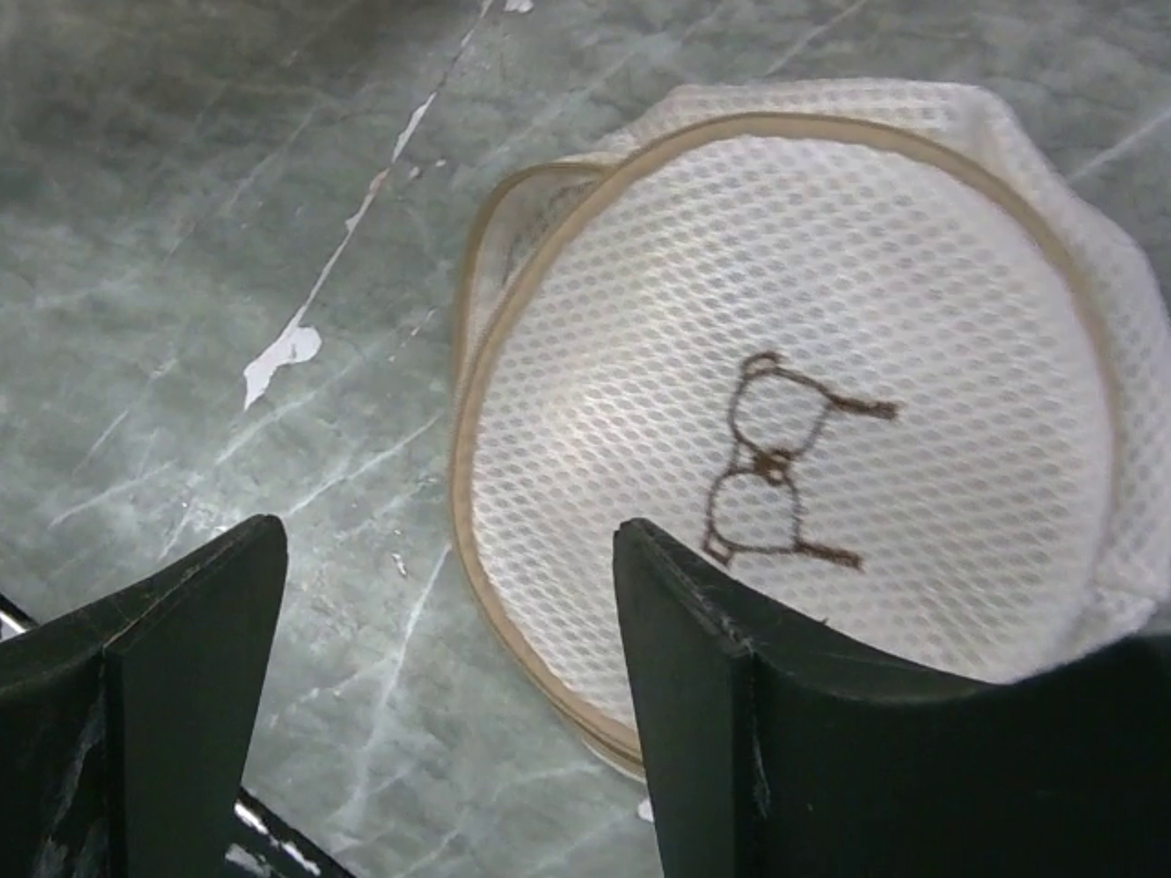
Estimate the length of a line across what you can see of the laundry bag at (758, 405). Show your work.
True size: about 17.8 cm
Edge pixels: (453, 481), (1162, 306)
Size in the image = sqrt((1162 - 453)^2 + (481 - 306)^2) = 730 px
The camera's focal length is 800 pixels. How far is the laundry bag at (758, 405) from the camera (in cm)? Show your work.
Depth = focal length * true size / size in the image = 800 * 17.8 / 730 = 19.5 cm
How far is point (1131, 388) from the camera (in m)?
0.190
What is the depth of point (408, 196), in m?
0.248
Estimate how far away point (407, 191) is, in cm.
24.8
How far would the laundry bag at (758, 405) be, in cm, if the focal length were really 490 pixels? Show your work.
Depth = focal length * true size / size in the image = 490 * 17.8 / 730 = 11.9 cm
